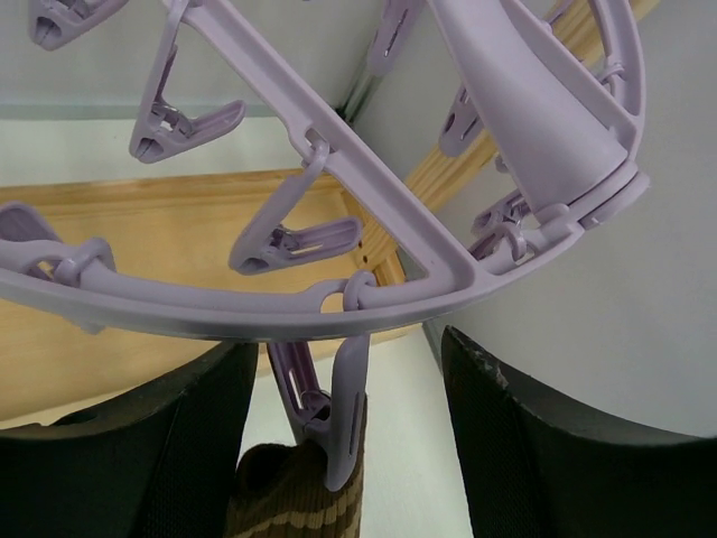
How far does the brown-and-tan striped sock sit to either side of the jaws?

left 17mm

